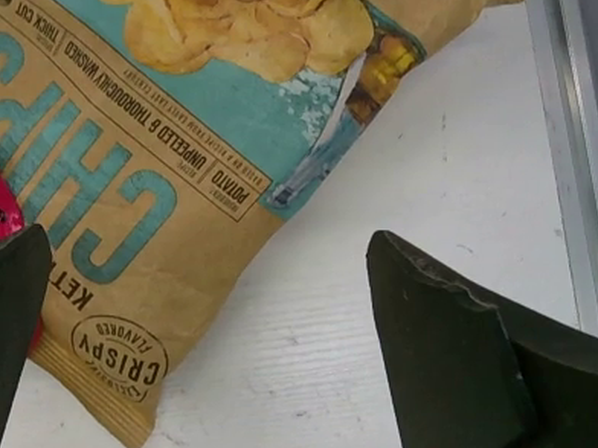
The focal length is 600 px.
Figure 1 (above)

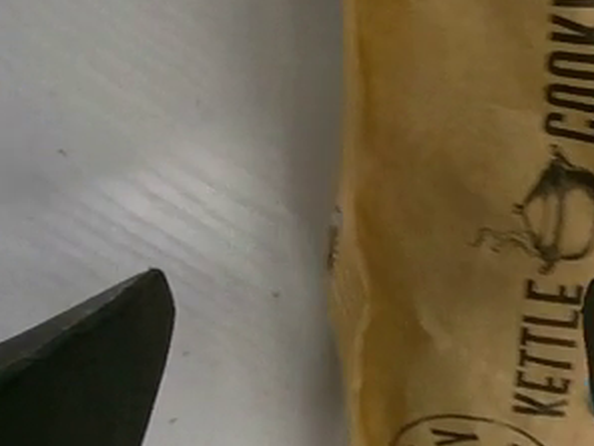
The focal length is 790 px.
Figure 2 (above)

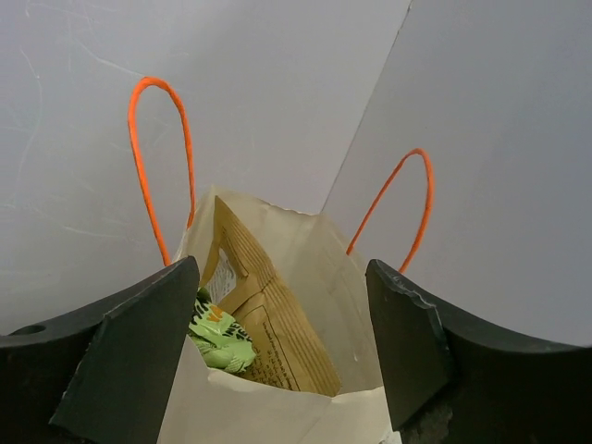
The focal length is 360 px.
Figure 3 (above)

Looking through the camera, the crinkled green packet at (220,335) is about 20.3 cm away.
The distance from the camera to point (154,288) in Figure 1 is 23.6 cm.
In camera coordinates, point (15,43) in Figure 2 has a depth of 16.0 cm.
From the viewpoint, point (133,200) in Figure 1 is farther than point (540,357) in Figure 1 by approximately 14.8 cm.
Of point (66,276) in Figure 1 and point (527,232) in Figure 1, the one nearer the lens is point (66,276) in Figure 1.
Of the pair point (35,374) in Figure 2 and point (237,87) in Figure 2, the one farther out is point (237,87) in Figure 2.
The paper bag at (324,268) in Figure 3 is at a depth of 35.3 cm.
